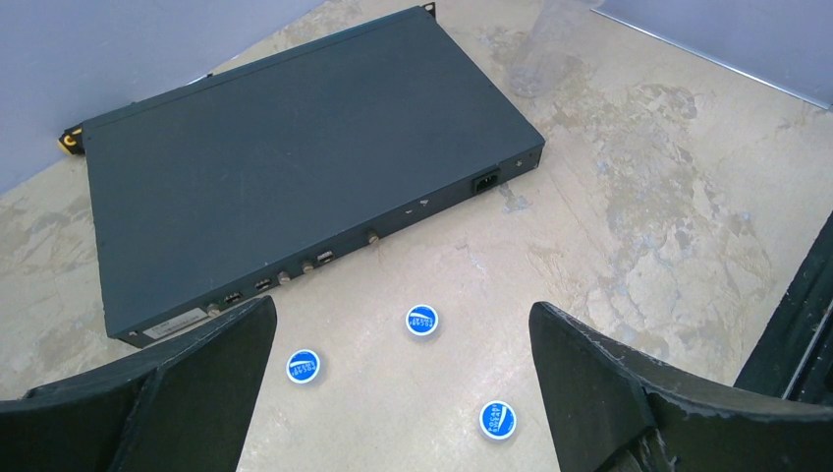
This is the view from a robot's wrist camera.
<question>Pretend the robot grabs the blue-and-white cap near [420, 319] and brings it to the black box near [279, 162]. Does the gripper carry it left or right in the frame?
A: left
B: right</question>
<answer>A</answer>
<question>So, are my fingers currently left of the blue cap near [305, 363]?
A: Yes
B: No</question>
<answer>B</answer>
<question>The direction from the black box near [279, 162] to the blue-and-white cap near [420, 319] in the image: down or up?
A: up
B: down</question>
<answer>B</answer>
